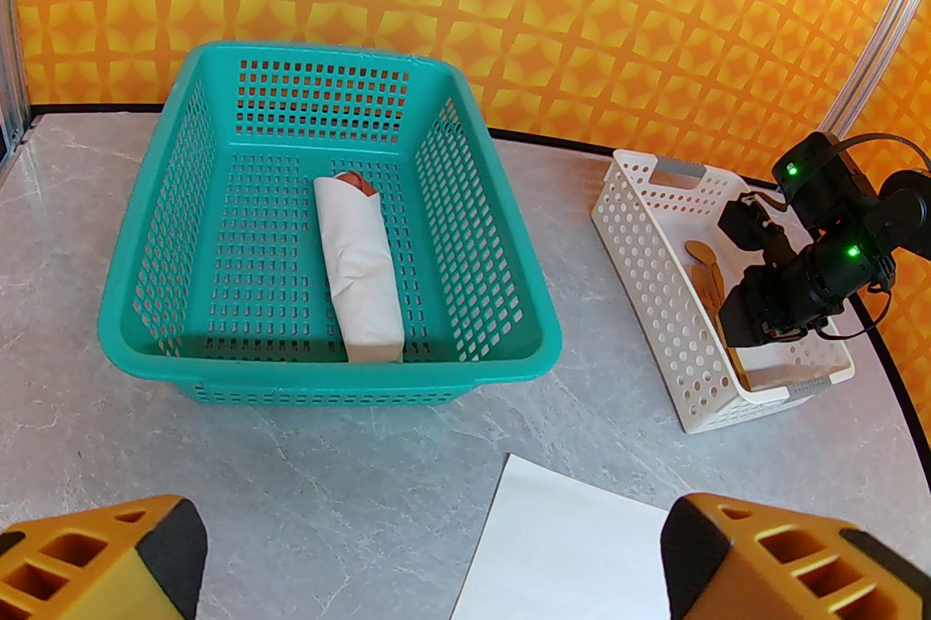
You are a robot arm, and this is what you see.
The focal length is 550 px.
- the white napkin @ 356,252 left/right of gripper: Left
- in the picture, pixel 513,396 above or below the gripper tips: Above
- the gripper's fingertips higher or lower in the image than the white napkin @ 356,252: Lower
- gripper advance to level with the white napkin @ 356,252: 312 mm
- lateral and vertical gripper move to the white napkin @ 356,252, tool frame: Left: 29 mm; down: 105 mm
